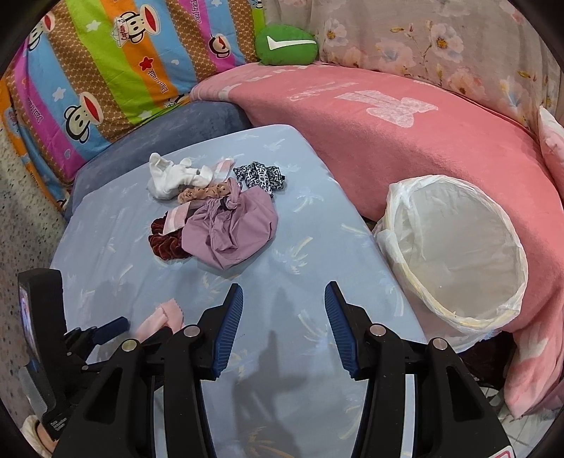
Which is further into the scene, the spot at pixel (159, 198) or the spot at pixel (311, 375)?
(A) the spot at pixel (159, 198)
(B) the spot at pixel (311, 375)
A
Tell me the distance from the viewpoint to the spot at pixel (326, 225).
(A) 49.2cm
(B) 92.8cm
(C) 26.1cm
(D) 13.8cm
C
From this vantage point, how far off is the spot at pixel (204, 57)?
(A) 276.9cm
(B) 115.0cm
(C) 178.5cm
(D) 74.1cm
D
